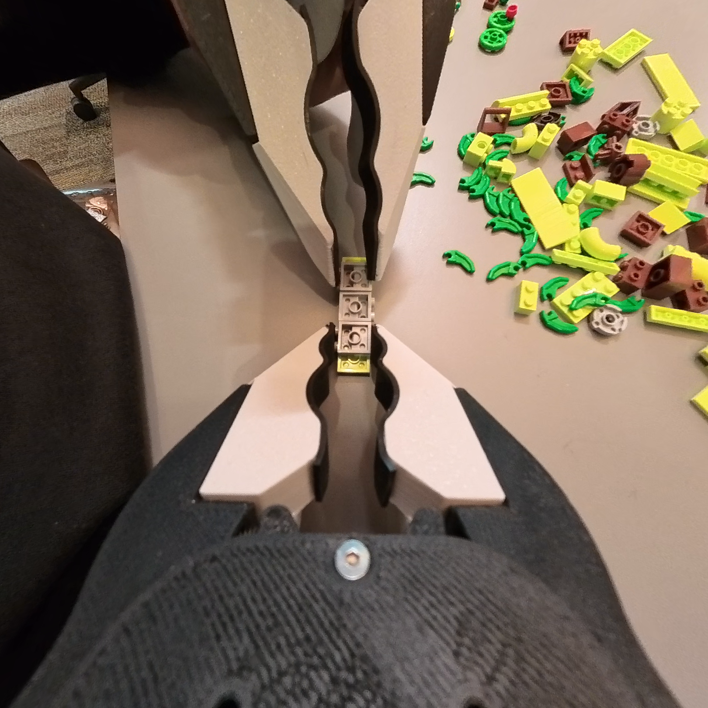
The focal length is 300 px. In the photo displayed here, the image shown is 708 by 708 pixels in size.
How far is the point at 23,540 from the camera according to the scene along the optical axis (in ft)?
0.336

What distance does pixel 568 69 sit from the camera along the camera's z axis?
0.194m

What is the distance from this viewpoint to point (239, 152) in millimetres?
191

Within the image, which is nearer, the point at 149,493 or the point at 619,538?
the point at 149,493

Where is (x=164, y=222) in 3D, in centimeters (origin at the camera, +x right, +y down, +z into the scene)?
(-11.3, -7.8, 17.7)

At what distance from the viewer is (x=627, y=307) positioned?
0.154 m

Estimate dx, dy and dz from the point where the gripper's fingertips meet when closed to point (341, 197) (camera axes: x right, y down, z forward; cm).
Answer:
(-0.7, -8.0, 2.7)

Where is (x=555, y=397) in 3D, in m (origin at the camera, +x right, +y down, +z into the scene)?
(0.099, 0.021, 0.146)

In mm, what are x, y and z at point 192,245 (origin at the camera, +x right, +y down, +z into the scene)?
(-94, -63, 173)

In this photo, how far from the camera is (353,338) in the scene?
0.148 meters

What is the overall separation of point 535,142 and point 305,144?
0.150 metres

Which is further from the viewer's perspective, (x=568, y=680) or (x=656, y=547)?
(x=656, y=547)

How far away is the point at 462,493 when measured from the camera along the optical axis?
64 mm

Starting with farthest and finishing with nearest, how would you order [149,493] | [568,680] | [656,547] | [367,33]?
[656,547]
[367,33]
[149,493]
[568,680]

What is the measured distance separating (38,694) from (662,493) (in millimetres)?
204

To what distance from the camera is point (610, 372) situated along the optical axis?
0.148 meters

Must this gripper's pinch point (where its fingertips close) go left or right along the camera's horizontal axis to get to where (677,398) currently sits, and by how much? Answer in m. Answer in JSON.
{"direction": "right", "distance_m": 0.157}

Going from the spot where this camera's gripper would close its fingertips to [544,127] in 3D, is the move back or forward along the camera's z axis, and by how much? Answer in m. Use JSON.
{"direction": "forward", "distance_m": 0.029}

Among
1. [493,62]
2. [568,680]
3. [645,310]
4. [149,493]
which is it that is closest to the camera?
[568,680]

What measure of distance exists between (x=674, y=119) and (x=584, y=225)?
0.090m

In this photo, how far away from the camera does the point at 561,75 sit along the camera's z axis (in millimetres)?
202

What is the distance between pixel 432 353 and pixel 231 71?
0.444ft

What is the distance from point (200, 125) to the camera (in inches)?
7.75

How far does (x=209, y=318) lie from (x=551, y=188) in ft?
0.671

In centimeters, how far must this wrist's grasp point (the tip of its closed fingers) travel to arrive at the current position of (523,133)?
16.4

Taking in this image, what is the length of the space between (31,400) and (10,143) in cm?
165.5

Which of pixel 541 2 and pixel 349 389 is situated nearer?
pixel 349 389
